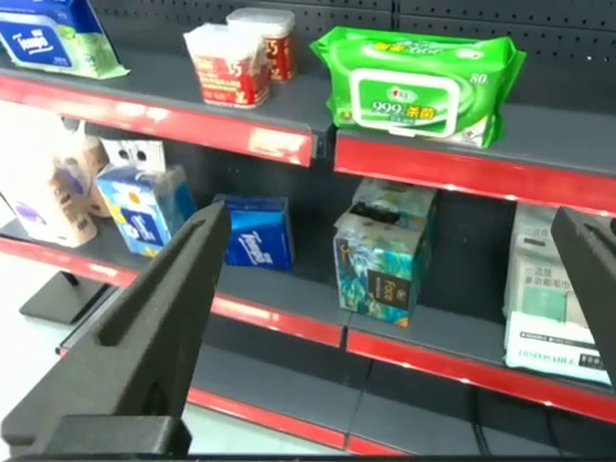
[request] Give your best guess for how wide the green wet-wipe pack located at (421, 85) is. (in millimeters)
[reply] 104 mm
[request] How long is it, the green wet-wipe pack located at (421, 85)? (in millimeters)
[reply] 181 mm
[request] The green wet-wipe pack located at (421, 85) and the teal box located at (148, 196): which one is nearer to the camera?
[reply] The green wet-wipe pack
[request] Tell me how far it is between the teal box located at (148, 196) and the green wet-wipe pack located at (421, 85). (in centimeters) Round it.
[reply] 53 cm
